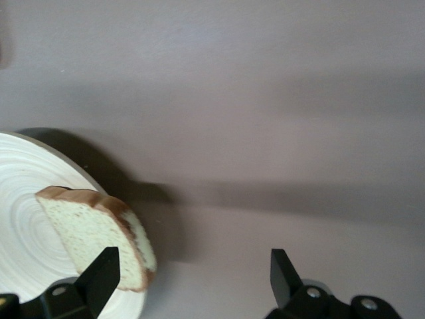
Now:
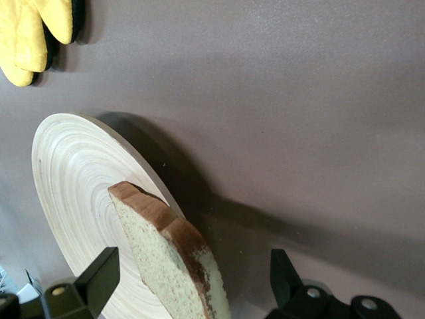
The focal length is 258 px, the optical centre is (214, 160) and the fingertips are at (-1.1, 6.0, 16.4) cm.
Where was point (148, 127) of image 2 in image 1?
[68, 137]
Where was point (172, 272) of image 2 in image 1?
[106, 238]
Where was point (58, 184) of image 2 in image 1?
out of view
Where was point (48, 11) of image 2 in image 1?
out of view
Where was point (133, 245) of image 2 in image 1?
[66, 239]
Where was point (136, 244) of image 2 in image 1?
[70, 235]
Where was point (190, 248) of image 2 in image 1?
[118, 212]
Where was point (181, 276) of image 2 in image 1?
[115, 235]
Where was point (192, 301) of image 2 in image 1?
[126, 253]
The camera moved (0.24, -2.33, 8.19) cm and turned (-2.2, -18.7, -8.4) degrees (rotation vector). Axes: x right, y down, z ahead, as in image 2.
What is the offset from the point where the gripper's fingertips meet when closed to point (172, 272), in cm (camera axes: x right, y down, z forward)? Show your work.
In image 1: (106, 238)
Lens distortion: small
Corrected for the turn = (106, 238) rotated by (2.2, 18.7, 8.4) degrees = (188, 212)
Shift in y = 212 - 272 = -60 px
Pixels from centre = 212 - 160 = 52 px
Depth = (focal length · move down - pixels from centre · move ahead) / shift = (258 · (-2.33) - 52 · 8.19) / (-60) = (-601.14 - 425.88) / (-60) = -1027.02 / (-60) = 17.1 cm
Right of the camera = (x - centre x) · depth / focal length = (172 - 214) · 17.1 / 258 = -2.8 cm
Down from the camera = (y - centre y) · depth / focal length = (272 - 160) · 17.1 / 258 = 7.4 cm
Offset = (right, down, depth) - fingertips = (-2.8, 7.4, 17.1) - (-1.1, 6.0, 16.4) = (-1.7, 1.4, 0.7) cm
If I closed now, would that point be between the fingertips? maybe
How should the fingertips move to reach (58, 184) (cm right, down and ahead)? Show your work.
In image 1: out of view, so can't triangulate
Estimated depth ≈ 33.0 cm
Right of the camera ≈ -20.2 cm
Down from the camera ≈ 3.1 cm
Offset = (right, down, depth) - fingertips = (-20.2, 3.1, 33.0) - (-1.1, 6.0, 16.4) = (-19.1, -2.9, 16.6) cm
If I closed now, would that point be between the fingertips? no
